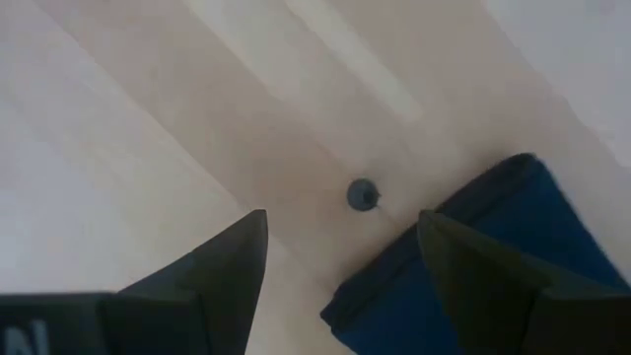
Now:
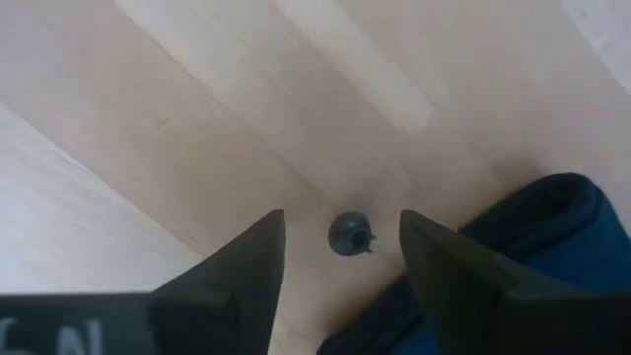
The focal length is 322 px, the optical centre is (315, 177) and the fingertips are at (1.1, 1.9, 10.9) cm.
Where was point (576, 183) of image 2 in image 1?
[525, 158]
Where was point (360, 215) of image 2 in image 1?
[370, 181]
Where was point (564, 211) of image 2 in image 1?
[513, 178]
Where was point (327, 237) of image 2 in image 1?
[345, 196]
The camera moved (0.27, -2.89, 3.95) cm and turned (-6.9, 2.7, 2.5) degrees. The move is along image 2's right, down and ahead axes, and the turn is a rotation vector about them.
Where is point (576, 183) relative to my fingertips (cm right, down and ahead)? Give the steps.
Match in image 1: (525, 158)
Lens distortion: small
Corrected for the turn = (525, 158) rotated by (6.9, -2.7, -2.5) degrees = (505, 111)
Shift in y = 111 - 183 = -72 px
Pixels from centre = 111 - 177 = -66 px
Depth = (focal length · move down - pixels from centre · move ahead) / shift = (322 · (-2.89) - (-66) · 3.95) / (-72) = (-930.58 - (-260.7)) / (-72) = -669.88 / (-72) = 9.3 cm
Right of the camera ≈ 7.7 cm
Down from the camera ≈ 0.2 cm
From the fingertips = (right, down, depth) - fingertips = (7.7, 0.2, 9.3) - (1.1, 1.9, 10.9) = (6.6, -1.7, -1.6) cm
Would the fingertips close on that exact spot? no
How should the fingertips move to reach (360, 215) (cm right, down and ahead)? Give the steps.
Match in image 1: (370, 181)
Lens distortion: small
Corrected for the turn = (370, 181) rotated by (6.9, -2.7, -2.5) degrees = (354, 140)
Shift in y = 140 - 215 = -75 px
Pixels from centre = 140 - 177 = -37 px
Depth = (focal length · move down - pixels from centre · move ahead) / shift = (322 · (-2.89) - (-37) · 3.95) / (-75) = (-930.58 - (-146.15)) / (-75) = -784.43 / (-75) = 10.5 cm
Right of the camera = (x - centre x) · depth / focal length = (360 - 315) · 10.5 / 322 = 1.5 cm
Down from the camera = (y - centre y) · depth / focal length = (215 - 177) · 10.5 / 322 = 1.2 cm
From the fingertips = (right, down, depth) - fingertips = (1.5, 1.2, 10.5) - (1.1, 1.9, 10.9) = (0.4, -0.7, -0.4) cm
Would the fingertips close on that exact spot? yes
